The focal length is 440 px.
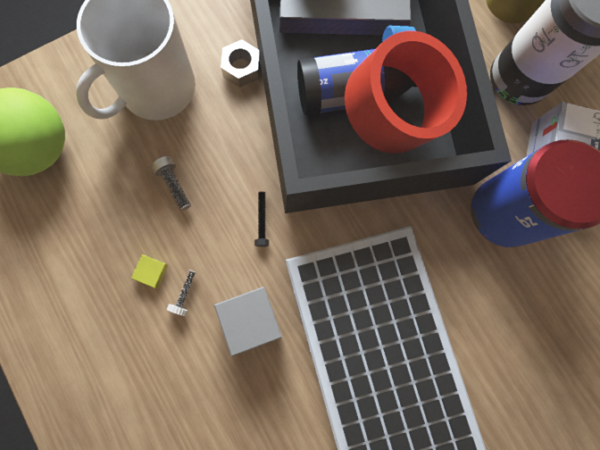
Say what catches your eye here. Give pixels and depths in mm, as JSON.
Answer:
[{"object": "block", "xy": [149, 271], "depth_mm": 423}, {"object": "bolt", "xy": [182, 296], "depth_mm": 421}, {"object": "nut", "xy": [236, 54], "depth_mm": 476}]

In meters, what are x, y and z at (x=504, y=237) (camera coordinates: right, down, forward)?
(0.193, 0.011, 0.429)

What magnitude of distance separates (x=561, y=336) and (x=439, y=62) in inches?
11.39

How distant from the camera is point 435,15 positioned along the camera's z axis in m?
0.47

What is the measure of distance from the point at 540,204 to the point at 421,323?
148mm

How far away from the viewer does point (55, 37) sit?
1.37 m

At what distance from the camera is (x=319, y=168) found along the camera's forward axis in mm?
463

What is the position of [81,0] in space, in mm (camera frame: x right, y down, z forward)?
(-707, -728, 1399)

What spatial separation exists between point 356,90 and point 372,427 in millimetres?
300

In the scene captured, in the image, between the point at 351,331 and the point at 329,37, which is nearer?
the point at 351,331

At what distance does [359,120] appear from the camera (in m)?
0.40

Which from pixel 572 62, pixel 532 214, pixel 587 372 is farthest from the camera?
pixel 587 372

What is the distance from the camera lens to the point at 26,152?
1.284 ft

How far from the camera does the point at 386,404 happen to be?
0.41 meters

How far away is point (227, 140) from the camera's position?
1.531 feet

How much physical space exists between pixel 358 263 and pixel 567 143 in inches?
7.85

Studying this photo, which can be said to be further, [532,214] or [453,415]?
[453,415]

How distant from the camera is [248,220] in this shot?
45.2cm
